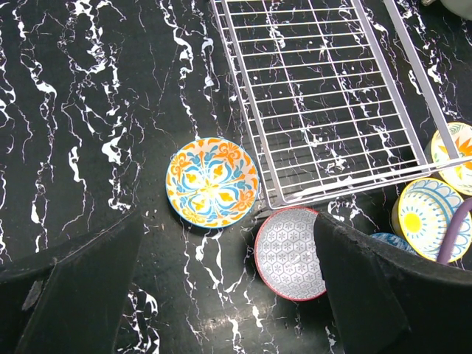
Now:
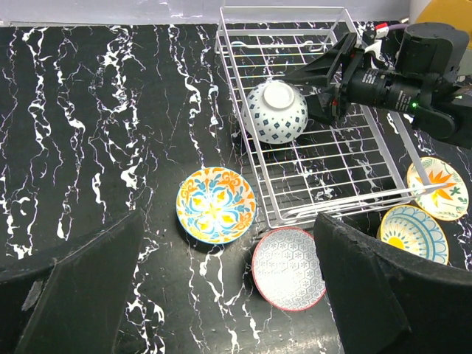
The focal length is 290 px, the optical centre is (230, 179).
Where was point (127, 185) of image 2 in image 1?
[110, 160]
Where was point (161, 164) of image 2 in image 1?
[148, 135]
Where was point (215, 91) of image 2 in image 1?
[210, 46]
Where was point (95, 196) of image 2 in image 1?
[73, 174]
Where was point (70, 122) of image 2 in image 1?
[38, 85]
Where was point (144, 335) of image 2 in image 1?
[136, 328]
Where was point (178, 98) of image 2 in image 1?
[165, 55]
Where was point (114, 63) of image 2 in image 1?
[87, 11]
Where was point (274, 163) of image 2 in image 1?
[279, 131]
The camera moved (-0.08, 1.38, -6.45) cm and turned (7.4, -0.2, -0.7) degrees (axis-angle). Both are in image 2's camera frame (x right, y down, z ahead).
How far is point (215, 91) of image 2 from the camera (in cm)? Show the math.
In image 1: (210, 46)
Lens distortion: small
With the camera's turn undone = (210, 46) rotated by (-7.4, 0.2, 0.7) degrees = (213, 89)
Parallax in x = 213 − 215 = -2 px, too small to triangulate
Depth by eye ≈ 57.8 cm
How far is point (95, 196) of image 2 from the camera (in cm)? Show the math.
In image 1: (73, 174)
Lens distortion: small
With the camera's turn undone = (73, 174) rotated by (-7.4, 0.2, 0.7) degrees = (73, 210)
Parallax in x = 73 − 95 = -22 px
Pixels from centre = 73 − 230 = -157 px
Depth = (focal length × move right − pixels from centre × move ahead) / parallax = (290 × (-0.08) − (-157) × (-6.45)) / (-22) = (-23.2 − 1012.65) / (-22) = -1035.85 / (-22) = 47.1 cm
